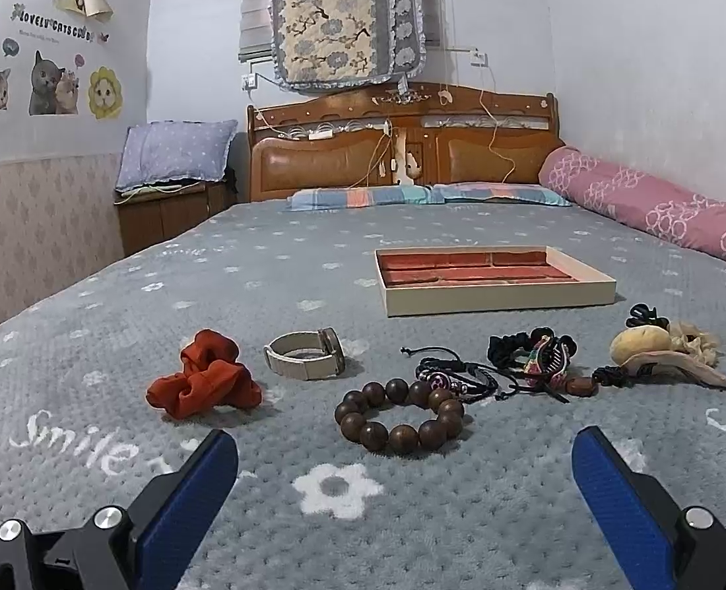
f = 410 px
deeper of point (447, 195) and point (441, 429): point (447, 195)
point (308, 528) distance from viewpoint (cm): 19.5
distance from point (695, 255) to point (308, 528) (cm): 105.3
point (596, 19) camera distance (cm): 143.5
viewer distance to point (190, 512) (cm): 8.0
